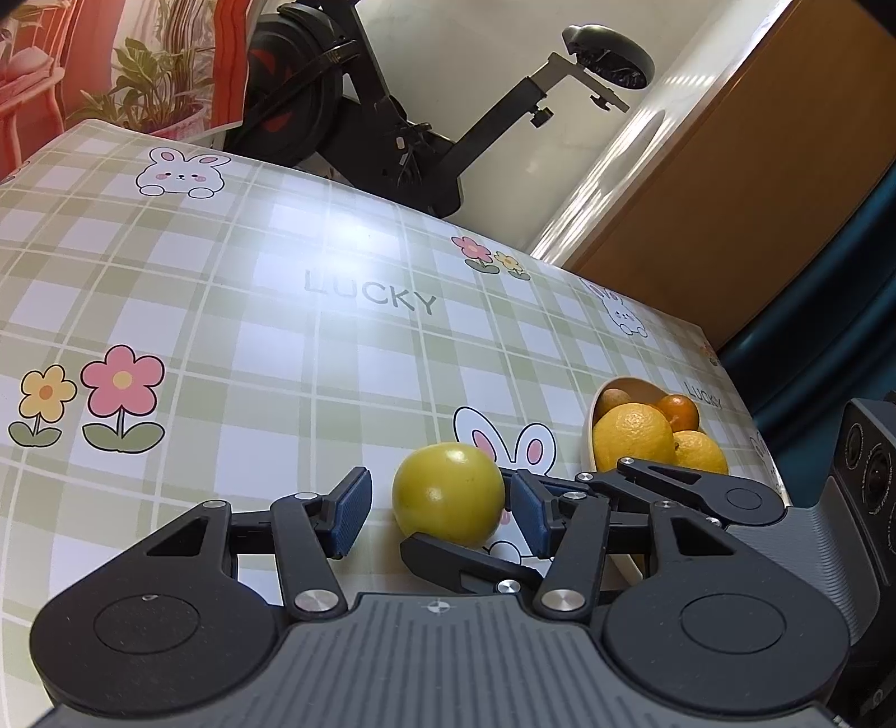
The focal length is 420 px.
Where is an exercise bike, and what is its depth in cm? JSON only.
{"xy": [303, 49], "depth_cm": 73.1}
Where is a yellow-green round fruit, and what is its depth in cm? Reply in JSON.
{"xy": [446, 486], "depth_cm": 14.8}
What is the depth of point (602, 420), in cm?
23.5
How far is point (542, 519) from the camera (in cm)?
10.7
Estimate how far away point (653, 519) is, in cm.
8.5
